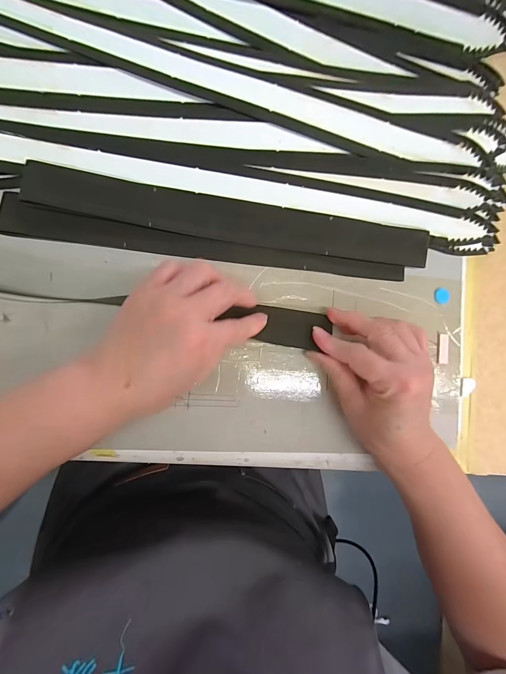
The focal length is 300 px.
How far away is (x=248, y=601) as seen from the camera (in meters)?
0.220

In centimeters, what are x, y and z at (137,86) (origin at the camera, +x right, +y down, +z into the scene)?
(-9.1, -19.7, 23.6)

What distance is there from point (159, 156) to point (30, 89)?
102 millimetres

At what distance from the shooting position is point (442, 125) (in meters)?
0.261

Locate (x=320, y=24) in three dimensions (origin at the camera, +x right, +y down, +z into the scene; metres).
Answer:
(0.061, -0.280, 0.269)

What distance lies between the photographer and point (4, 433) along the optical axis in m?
0.170

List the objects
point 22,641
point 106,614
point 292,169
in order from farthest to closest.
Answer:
point 292,169, point 106,614, point 22,641

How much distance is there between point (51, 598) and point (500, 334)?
0.445 metres

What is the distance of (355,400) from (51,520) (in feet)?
1.297

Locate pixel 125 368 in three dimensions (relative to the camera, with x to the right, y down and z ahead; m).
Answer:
(-0.082, 0.020, 0.193)

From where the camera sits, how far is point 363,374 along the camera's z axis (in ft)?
0.776

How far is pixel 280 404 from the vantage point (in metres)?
0.277

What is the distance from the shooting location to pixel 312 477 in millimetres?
478

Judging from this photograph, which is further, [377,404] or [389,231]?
[389,231]

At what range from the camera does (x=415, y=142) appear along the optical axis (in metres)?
0.264

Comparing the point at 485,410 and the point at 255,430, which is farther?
the point at 485,410

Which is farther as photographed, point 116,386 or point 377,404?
point 377,404

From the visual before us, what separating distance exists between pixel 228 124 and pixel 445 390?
318 mm

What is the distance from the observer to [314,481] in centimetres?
47.8

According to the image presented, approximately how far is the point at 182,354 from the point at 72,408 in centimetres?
7.6

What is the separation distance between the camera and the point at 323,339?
26.3cm

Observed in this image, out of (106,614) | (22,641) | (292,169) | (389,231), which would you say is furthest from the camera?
(389,231)

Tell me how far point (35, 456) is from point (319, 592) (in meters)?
0.231
